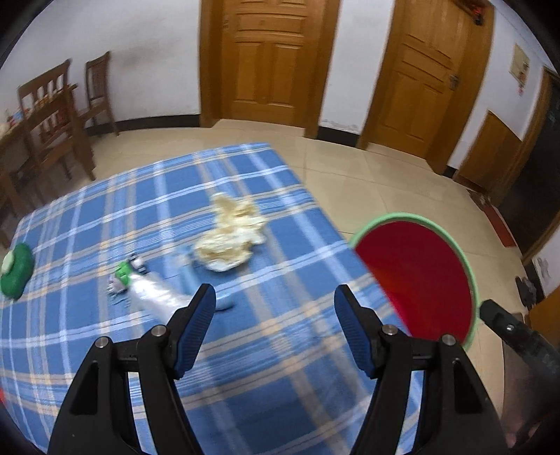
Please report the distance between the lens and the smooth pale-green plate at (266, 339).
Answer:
no smooth pale-green plate visible
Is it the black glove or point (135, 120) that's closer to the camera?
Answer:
no black glove in this image
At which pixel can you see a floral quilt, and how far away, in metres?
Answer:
not in frame
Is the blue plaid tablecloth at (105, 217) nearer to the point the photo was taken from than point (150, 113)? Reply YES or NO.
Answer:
YES
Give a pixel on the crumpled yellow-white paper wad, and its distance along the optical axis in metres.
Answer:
(229, 236), 0.185 m
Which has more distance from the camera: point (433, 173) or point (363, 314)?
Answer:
point (433, 173)
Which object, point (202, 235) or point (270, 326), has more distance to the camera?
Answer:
point (202, 235)
